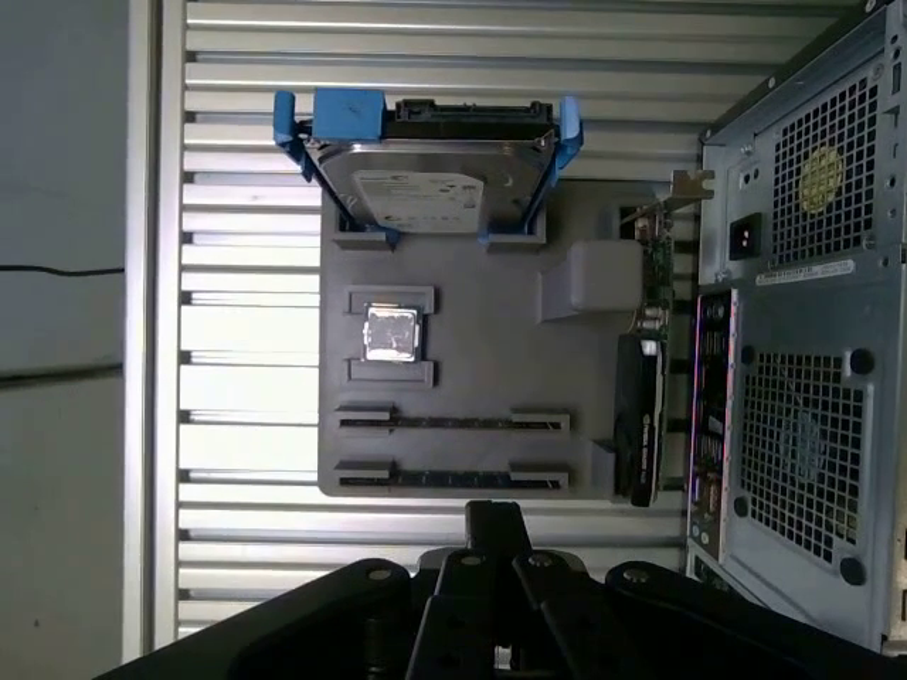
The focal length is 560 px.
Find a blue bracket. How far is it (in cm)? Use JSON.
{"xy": [329, 114], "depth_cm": 20.8}
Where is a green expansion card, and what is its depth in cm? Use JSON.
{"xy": [659, 271], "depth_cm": 29.8}
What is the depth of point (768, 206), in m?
0.308
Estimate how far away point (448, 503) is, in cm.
37.1
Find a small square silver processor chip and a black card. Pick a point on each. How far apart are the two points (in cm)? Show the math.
Small square silver processor chip: pixel (389, 333), depth ≈ 34.9 cm
Black card: pixel (639, 425), depth ≈ 29.2 cm
Offset in the image plane ≈ 14.6 cm
Depth offset = 34.9 − 29.2 = 5.7 cm
Distance = √(offset in the image plane² + depth offset²) = √(14.6² + 5.7²) = 15.7 cm
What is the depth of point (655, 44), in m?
0.368
